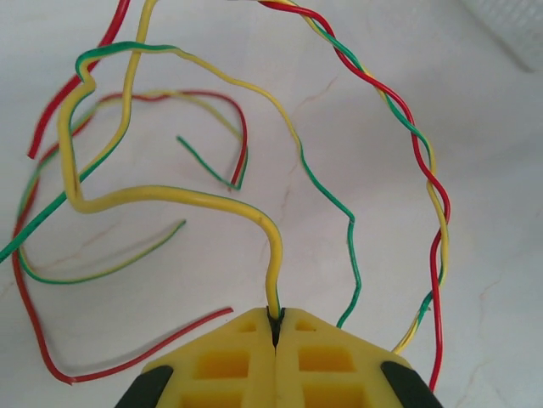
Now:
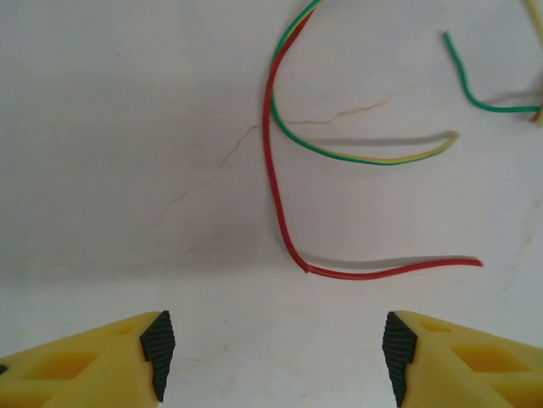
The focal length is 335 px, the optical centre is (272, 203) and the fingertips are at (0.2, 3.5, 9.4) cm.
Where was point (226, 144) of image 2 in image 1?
out of view
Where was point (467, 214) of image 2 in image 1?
[208, 275]
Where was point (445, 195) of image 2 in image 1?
[183, 269]
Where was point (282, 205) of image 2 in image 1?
[43, 336]
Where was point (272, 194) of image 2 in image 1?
[34, 330]
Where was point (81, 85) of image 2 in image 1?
out of view
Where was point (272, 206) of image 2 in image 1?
[34, 341]
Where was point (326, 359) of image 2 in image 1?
out of view
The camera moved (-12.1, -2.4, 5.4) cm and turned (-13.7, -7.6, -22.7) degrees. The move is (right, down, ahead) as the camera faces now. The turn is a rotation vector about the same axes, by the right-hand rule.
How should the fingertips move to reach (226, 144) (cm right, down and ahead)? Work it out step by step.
Same point in image 1: out of view, so can't triangulate
Depth ≈ 16.1 cm
Right of the camera = (x - centre x) × depth / focal length = (226 - 272) × 16.1 / 335 = -2.2 cm
Down from the camera = (y - centre y) × depth / focal length = (144 - 203) × 16.1 / 335 = -2.8 cm
Offset = (right, down, depth) - fingertips = (-2.2, -2.8, 16.1) - (0.2, 3.5, 9.4) = (-2.4, -6.3, 6.7) cm
Would closing now pinch that exact spot? no
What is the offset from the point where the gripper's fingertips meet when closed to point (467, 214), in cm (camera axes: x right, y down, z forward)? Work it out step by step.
Same point in image 1: (208, 275)
Lens distortion: small
Corrected for the turn = (208, 275) rotated by (13.7, 7.6, 22.7) degrees = (246, 175)
Parallax in x = 246 - 467 = -221 px
Pixels from centre = 246 - 272 = -26 px
Depth = (focal length × move right - pixels from centre × move ahead) / parallax = (335 × (-12.1) - (-26) × 5.4) / (-221) = (-4053.5 - (-140.4)) / (-221) = -3913.1 / (-221) = 17.7 cm
Right of the camera = (x - centre x) × depth / focal length = (467 - 272) × 17.7 / 335 = 10.3 cm
Down from the camera = (y - centre y) × depth / focal length = (214 - 203) × 17.7 / 335 = 0.6 cm
Offset = (right, down, depth) - fingertips = (10.3, 0.6, 17.7) - (0.2, 3.5, 9.4) = (10.1, -2.9, 8.3) cm
Would closing now pinch that exact spot? no
